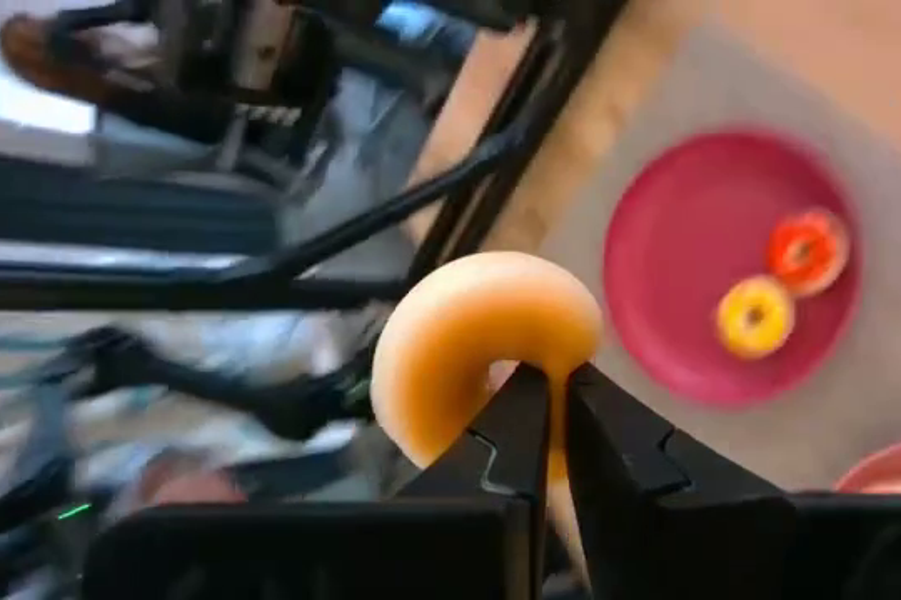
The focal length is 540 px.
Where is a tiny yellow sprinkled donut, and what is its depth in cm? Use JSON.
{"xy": [755, 314], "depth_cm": 37.1}
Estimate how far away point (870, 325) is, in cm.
33.3
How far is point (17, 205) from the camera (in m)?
2.466
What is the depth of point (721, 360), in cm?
39.8
